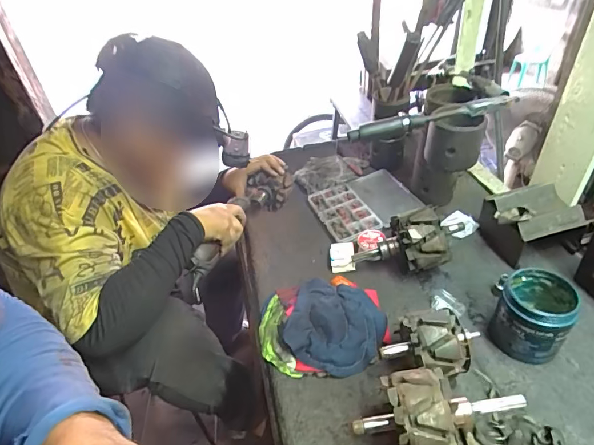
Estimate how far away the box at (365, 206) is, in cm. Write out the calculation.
Endpoints: (321, 222), (408, 189)
Physical size ≈ 20.1 cm
Size in the image = √((408 - 321)² + (222 - 189)²) = 93 px
Focal length ≈ 400 px
Distance = focal length · physical size / size in the image = 400 · 20.1 / 93 = 86.5 cm
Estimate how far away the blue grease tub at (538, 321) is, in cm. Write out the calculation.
Endpoints: (551, 272), (518, 361)
Physical size ≈ 13.3 cm
Size in the image = √((551 - 518)² + (361 - 272)²) = 95 px
Distance = focal length · physical size / size in the image = 400 · 13.3 / 95 = 56.0 cm
